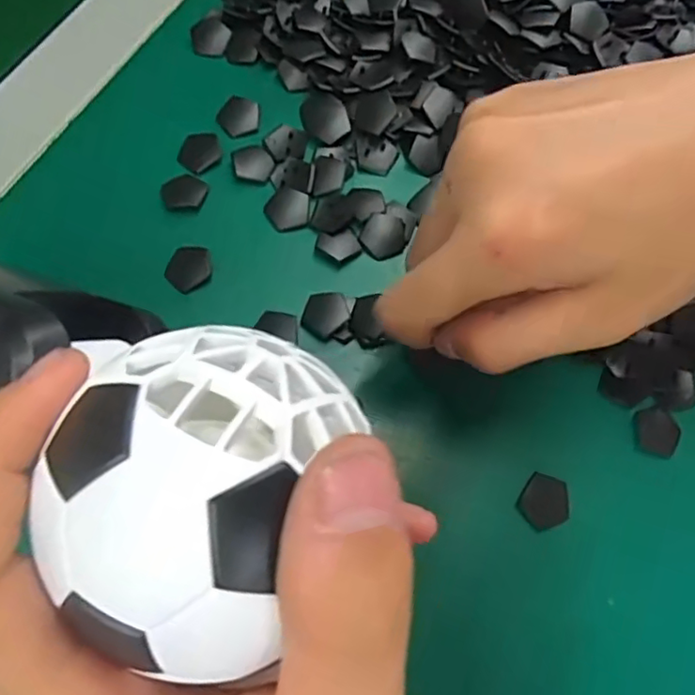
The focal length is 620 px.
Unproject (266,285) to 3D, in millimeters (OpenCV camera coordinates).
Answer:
(-33, -25, 249)

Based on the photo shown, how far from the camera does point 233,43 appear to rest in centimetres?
29.1

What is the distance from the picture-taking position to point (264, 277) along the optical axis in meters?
0.250

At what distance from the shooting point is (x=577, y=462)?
0.230 m

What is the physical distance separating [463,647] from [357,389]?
0.096 meters

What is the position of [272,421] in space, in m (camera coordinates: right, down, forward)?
(-0.012, 0.012, 0.099)

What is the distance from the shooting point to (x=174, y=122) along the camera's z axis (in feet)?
0.910

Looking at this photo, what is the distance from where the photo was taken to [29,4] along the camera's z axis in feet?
3.476

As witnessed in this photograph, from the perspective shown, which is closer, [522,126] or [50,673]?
[50,673]

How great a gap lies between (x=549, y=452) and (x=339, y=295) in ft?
0.330

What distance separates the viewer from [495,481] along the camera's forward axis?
23.0cm

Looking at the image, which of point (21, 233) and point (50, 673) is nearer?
point (50, 673)

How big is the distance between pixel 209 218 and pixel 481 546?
0.550ft

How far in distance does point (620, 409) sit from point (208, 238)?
0.177 metres

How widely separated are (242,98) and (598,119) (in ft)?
0.569

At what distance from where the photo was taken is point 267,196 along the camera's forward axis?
0.872 ft

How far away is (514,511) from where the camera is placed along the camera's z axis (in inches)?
8.87

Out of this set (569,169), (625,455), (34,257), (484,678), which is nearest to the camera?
(569,169)

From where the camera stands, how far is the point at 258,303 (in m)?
0.246

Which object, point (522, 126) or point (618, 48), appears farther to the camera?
point (618, 48)

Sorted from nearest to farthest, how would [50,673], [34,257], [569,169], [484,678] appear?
[50,673], [569,169], [484,678], [34,257]

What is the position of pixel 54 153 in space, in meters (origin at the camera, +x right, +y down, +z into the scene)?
(-0.129, -0.085, 0.272)
